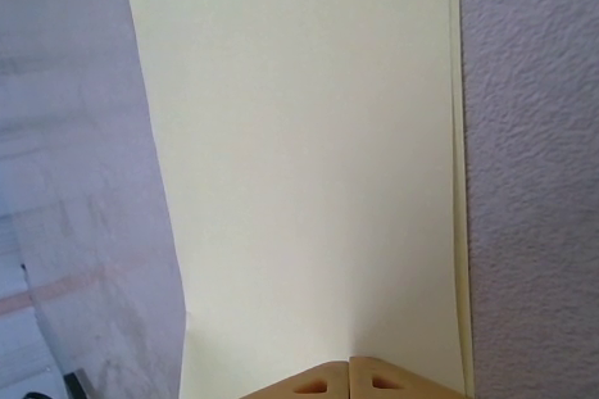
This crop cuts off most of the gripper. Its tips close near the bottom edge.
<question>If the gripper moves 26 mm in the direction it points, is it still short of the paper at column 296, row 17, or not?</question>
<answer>nope</answer>
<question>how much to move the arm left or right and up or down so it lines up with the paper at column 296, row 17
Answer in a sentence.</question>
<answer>To face the paper at column 296, row 17 head-on, the hand should translate 9 mm left and 63 mm up.</answer>
